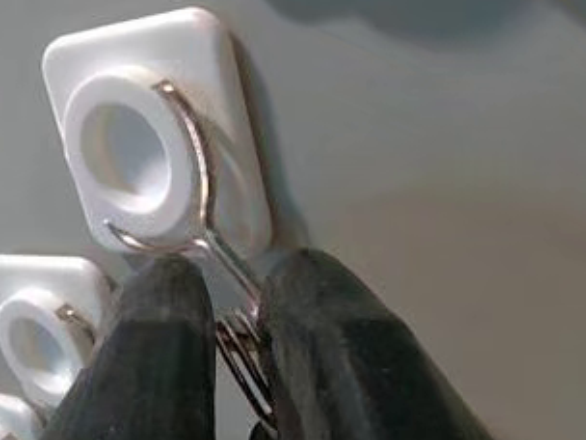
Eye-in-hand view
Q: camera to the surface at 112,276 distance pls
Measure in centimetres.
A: It's 15.0 centimetres away.
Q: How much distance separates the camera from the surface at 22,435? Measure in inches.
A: Its depth is about 7.5 inches.
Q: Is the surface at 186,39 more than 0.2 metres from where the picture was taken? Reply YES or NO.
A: NO
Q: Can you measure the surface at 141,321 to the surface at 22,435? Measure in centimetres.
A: 13.3 centimetres
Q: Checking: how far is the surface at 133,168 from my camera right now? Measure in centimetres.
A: 12.9 centimetres from the camera.
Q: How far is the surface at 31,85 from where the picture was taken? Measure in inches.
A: It's about 5.5 inches away.
